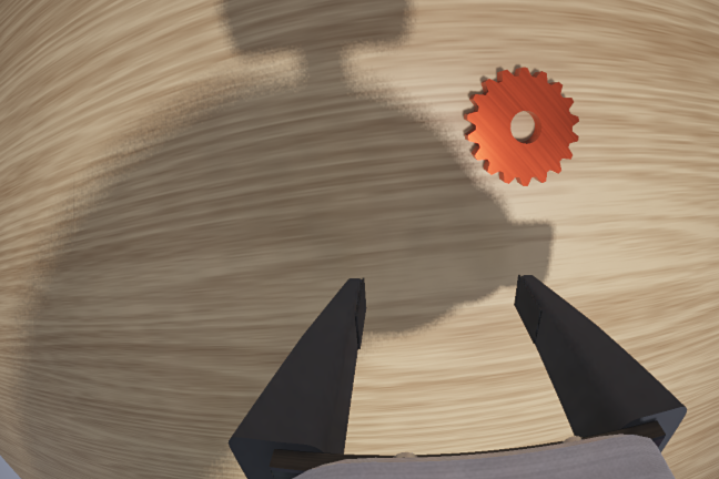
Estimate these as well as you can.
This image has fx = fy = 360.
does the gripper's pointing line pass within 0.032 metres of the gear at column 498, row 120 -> no
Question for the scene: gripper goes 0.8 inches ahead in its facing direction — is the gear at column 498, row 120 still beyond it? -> no
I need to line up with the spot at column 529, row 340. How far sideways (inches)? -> Looks like 2.1 inches right.
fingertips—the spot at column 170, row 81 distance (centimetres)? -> About 15.8 centimetres straight-line.
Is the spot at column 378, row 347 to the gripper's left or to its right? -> Left.
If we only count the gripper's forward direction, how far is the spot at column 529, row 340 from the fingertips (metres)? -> Looks like 0.017 metres.
